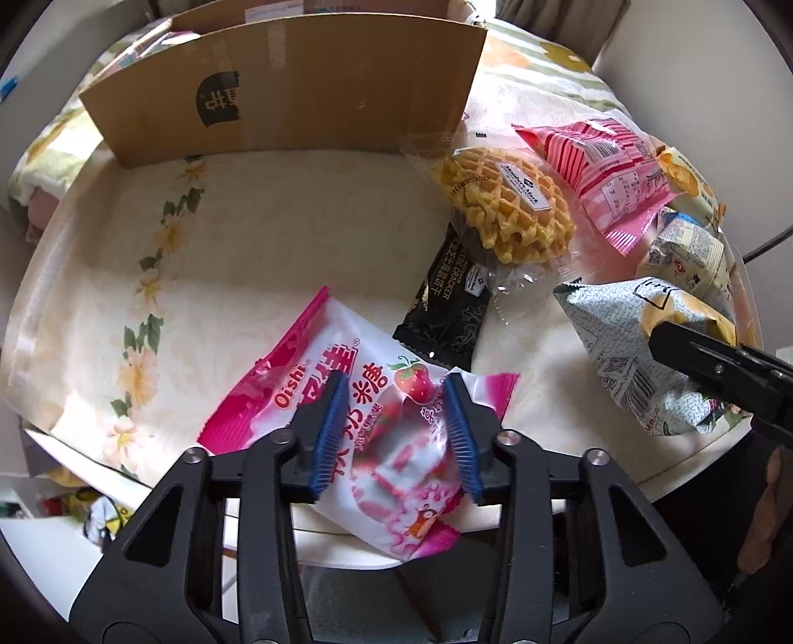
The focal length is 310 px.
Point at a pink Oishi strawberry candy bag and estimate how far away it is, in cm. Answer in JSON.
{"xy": [395, 479], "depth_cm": 10.1}
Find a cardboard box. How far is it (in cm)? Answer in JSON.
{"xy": [348, 81], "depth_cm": 14.4}
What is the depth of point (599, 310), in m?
0.125
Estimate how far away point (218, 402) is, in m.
0.134
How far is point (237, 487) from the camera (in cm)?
6.3
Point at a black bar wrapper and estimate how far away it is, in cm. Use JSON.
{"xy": [441, 325], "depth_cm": 14.6}
